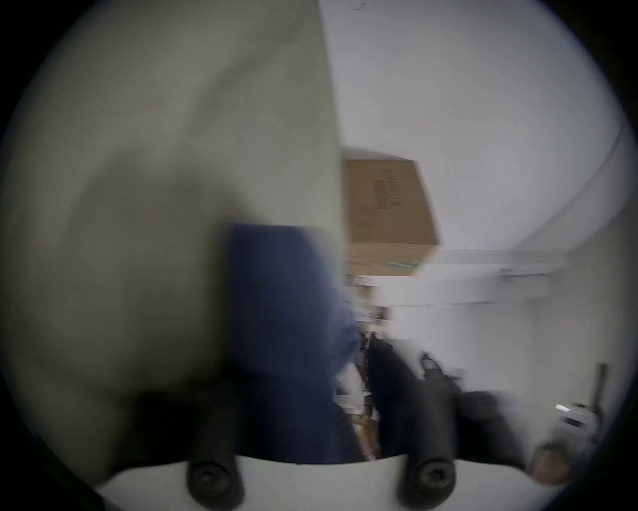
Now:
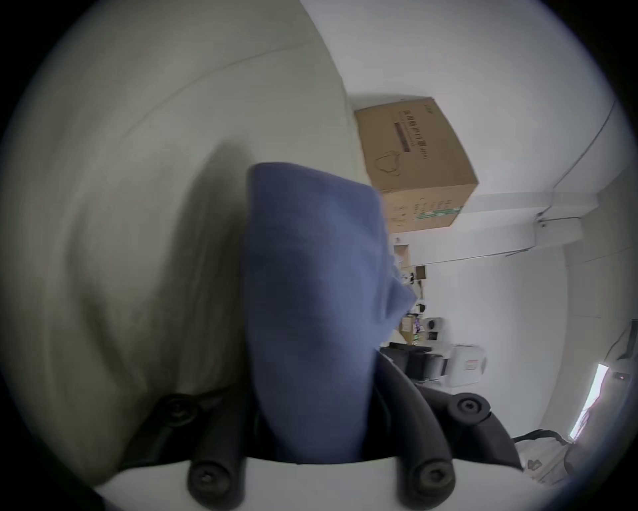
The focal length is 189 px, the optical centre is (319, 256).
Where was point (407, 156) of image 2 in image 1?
[382, 212]
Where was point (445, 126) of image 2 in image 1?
[421, 189]
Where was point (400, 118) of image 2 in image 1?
[382, 176]
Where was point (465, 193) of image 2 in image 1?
[429, 251]
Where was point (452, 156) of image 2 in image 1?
[421, 217]
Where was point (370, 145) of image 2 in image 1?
[352, 197]
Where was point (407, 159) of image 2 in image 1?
[381, 215]
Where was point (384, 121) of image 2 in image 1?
[369, 178]
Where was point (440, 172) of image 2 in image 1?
[407, 230]
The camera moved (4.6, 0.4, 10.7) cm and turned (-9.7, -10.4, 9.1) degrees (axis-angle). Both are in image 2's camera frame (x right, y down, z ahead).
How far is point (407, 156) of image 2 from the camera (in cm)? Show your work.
Match in image 1: (382, 212)
Lens distortion: too large to triangulate
Depth by eye ≈ 70.3 cm
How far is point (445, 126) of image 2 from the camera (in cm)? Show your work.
Match in image 1: (421, 189)
Lens distortion: too large to triangulate
Depth by eye ≈ 64.7 cm
